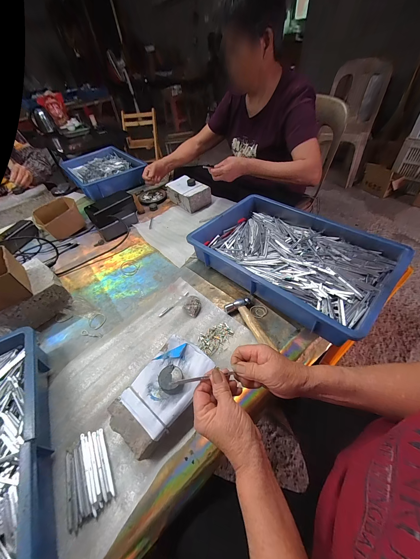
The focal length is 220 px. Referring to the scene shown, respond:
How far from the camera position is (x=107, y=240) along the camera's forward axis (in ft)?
2.287

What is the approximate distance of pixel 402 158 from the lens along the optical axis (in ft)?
4.422

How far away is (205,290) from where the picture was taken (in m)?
0.535

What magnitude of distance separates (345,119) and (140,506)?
1.133 m

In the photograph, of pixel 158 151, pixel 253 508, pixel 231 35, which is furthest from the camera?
pixel 158 151

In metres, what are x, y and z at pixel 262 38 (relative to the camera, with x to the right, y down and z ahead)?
(0.135, -0.623, 0.563)

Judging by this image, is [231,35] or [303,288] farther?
[231,35]

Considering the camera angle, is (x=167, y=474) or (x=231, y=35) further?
(x=231, y=35)

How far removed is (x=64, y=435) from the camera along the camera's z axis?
340 millimetres

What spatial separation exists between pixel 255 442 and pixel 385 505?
119 mm

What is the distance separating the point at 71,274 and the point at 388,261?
0.784 metres

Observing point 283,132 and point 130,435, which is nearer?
point 130,435

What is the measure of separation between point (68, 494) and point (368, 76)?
201.7cm

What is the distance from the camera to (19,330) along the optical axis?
1.316 ft

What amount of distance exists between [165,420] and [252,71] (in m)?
0.876

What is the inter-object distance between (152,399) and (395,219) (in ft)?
5.572

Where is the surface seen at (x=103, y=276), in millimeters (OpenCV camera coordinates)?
(-288, -7, 588)

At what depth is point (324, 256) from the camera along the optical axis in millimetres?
504

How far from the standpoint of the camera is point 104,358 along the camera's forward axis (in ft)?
1.371

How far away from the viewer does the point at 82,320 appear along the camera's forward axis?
0.494 metres

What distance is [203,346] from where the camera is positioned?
0.437 meters

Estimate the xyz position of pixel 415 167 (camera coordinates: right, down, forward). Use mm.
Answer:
(1263, -690, 1335)

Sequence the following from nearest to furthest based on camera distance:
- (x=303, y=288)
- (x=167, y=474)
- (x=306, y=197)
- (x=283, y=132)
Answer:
(x=167, y=474) → (x=303, y=288) → (x=283, y=132) → (x=306, y=197)
